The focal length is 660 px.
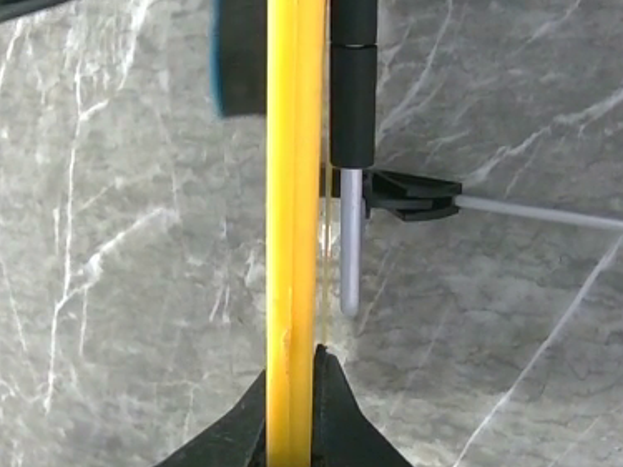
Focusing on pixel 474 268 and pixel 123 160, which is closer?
pixel 474 268

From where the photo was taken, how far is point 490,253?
27.3 cm

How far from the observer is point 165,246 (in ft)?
1.268

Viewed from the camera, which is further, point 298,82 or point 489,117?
point 489,117

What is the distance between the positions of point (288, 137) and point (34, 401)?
523 mm

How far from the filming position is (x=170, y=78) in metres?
0.350

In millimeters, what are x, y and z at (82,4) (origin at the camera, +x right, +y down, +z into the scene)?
(-127, -126, 372)

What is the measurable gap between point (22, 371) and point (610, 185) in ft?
1.518

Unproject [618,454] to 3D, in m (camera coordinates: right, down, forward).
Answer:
(0.128, 0.092, 0.262)

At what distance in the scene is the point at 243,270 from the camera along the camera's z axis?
14.01 inches

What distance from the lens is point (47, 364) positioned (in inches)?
19.59

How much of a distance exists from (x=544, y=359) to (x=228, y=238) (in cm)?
17.4

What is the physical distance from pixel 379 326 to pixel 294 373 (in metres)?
0.233

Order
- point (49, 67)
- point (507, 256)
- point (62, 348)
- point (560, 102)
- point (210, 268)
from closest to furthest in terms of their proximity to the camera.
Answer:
point (560, 102) → point (507, 256) → point (210, 268) → point (49, 67) → point (62, 348)

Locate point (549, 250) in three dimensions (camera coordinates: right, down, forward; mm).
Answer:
(95, 7, 259)

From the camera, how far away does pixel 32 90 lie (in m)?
0.417

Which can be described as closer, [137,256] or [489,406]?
[489,406]

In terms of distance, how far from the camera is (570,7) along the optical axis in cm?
23.4

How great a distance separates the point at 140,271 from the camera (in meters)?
0.404

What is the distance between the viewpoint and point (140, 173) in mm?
382

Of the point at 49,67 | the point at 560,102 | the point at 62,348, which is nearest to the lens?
the point at 560,102

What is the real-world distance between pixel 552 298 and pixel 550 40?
0.099m

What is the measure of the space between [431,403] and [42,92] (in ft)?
0.979
